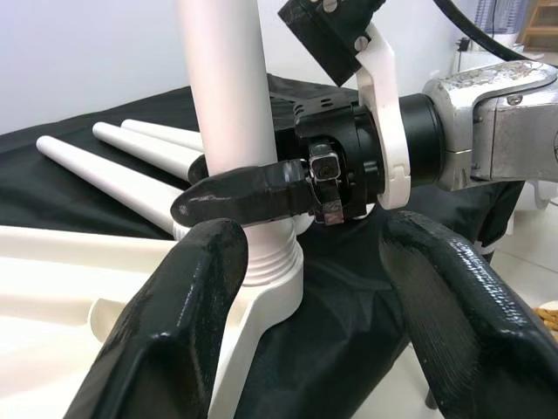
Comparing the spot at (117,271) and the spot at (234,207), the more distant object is the spot at (117,271).
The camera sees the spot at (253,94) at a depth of 163 millimetres.
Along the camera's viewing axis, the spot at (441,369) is 70 millimetres out.
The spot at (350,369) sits 207 millimetres from the camera.
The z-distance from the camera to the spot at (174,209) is 172 millimetres.
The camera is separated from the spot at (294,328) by 220 millimetres.
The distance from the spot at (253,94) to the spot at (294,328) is 141 millimetres.
